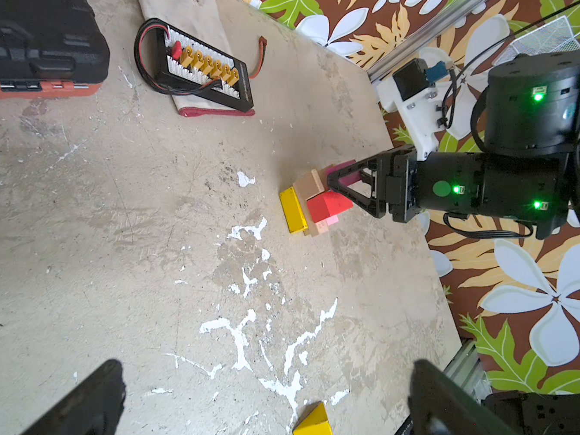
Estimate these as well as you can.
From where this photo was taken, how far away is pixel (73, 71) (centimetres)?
Estimated at 22.2 centimetres.
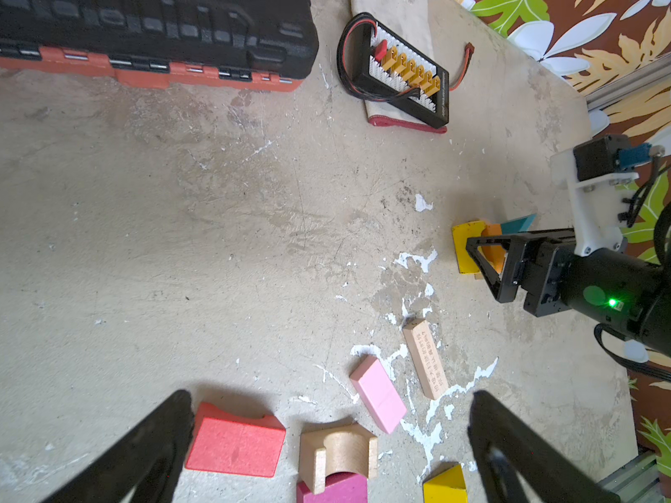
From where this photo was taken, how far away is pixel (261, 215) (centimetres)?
Estimated at 24.7 centimetres.
